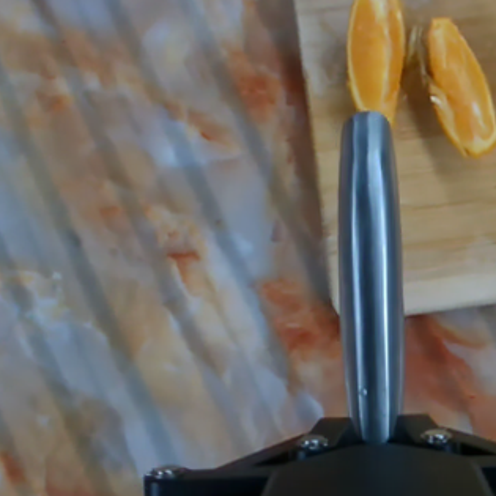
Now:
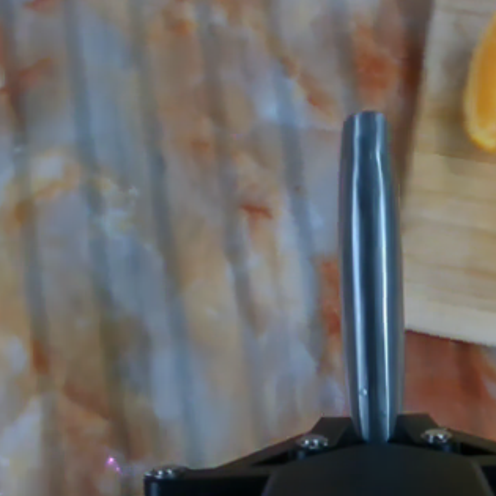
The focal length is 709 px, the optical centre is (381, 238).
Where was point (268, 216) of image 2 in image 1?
[196, 257]
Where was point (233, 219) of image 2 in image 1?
[164, 272]
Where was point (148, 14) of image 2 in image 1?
[20, 101]
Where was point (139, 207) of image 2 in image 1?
[67, 288]
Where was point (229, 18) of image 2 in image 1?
[102, 81]
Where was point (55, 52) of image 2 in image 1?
out of view
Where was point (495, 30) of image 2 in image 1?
[354, 18]
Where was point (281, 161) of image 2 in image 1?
[193, 201]
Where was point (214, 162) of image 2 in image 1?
[129, 223]
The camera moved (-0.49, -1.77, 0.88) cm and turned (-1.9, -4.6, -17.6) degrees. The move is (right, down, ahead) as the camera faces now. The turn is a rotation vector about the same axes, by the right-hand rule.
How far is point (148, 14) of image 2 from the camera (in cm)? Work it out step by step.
In image 1: (20, 101)
Lens distortion: small
Corrected for the turn = (20, 101) rotated by (1.9, 4.6, 17.6) degrees = (145, -10)
Shift in y = -10 − 14 = -24 px
Pixels from centre = -10 − 238 = -248 px
Depth = (focal length × move down − pixels from centre × move ahead) ÷ shift = (709 × (-1.77) − (-248) × 0.88) ÷ (-24) = (-1254.93 − (-218.24)) ÷ (-24) = -1036.69 ÷ (-24) = 43.2 cm
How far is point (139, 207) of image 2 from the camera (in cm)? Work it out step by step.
In image 1: (67, 288)
Lens distortion: small
Corrected for the turn = (67, 288) rotated by (1.9, 4.6, 17.6) degrees = (135, 178)
Shift in y = 178 − 207 = -29 px
Pixels from centre = 178 − 238 = -60 px
Depth = (focal length × move down − pixels from centre × move ahead) ÷ shift = (709 × (-1.77) − (-60) × 0.88) ÷ (-29) = (-1254.93 − (-52.8)) ÷ (-29) = -1202.13 ÷ (-29) = 41.5 cm
